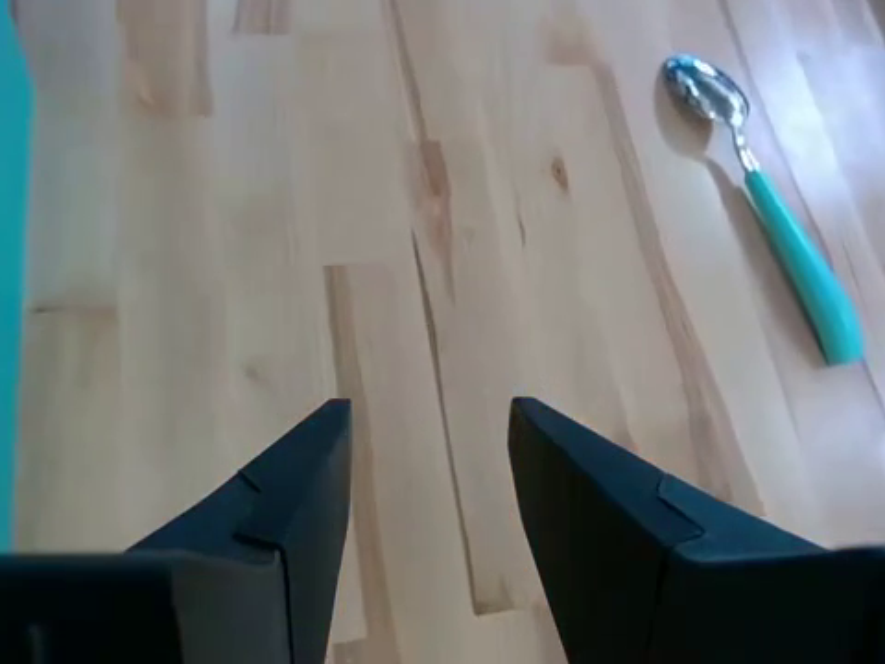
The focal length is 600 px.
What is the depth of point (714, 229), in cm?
31.7
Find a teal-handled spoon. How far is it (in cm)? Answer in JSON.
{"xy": [699, 83], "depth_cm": 33.6}
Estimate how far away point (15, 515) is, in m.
0.221
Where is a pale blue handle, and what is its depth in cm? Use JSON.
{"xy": [826, 303], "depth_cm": 30.0}
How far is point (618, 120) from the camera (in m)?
0.327
